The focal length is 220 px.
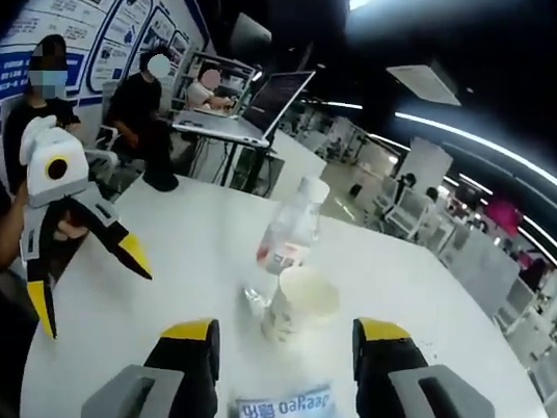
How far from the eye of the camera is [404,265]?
60.0 cm

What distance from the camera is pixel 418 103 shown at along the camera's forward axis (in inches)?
132.40

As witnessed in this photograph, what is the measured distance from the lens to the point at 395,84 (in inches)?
128.33

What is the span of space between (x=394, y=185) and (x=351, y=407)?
3.390 metres

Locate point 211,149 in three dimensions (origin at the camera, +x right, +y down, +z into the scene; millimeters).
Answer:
(-473, -428, 1480)

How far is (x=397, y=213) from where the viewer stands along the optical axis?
2.726 metres

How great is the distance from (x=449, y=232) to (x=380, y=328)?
3794mm

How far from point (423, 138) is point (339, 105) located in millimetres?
2200

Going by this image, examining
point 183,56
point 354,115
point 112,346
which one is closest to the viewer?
point 112,346

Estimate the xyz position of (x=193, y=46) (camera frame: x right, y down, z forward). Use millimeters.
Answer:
(-1808, -3506, 3513)

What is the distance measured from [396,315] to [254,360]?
12.18 inches

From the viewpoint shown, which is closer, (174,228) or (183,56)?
(174,228)

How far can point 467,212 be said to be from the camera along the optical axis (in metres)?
2.483

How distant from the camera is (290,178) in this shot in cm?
214.1

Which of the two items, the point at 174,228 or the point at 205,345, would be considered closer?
the point at 205,345

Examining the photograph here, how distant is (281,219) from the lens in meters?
0.234

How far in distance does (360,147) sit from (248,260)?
5.083 m

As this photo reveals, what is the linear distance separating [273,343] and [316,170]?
6.477 ft

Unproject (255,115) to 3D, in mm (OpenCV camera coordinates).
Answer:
(-79, -313, 694)

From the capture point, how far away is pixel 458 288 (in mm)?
621

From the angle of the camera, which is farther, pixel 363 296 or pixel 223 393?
pixel 363 296

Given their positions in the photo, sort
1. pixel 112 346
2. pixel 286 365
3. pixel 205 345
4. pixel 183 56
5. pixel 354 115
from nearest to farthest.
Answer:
pixel 205 345 → pixel 112 346 → pixel 286 365 → pixel 183 56 → pixel 354 115

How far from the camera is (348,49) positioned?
9.453 feet
